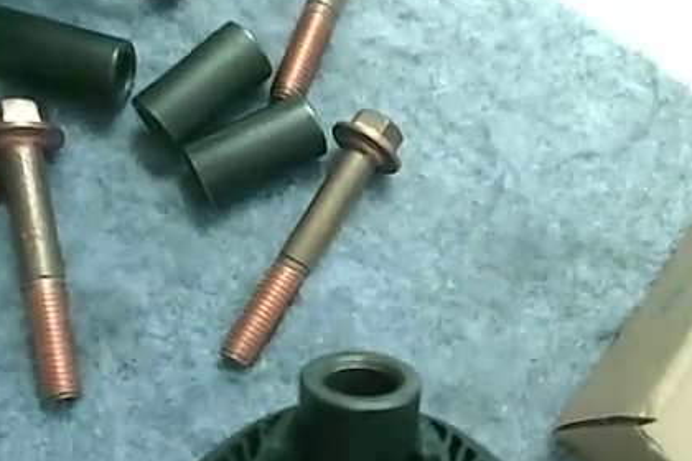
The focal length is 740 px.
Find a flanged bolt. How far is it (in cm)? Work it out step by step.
Position in the image: (15, 135)
Edge pixels: (8, 98), (75, 351)
Span in pixels = sqrt((75 - 8)**2 + (351 - 98)**2) = 262 px
True span ~ 6.4 cm
Depth = focal length * true span / span in pixels = 740 * 6.4 / 262 = 18.1 cm
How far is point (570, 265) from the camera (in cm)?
20.8
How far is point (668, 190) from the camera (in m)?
0.22
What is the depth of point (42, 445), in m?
0.18
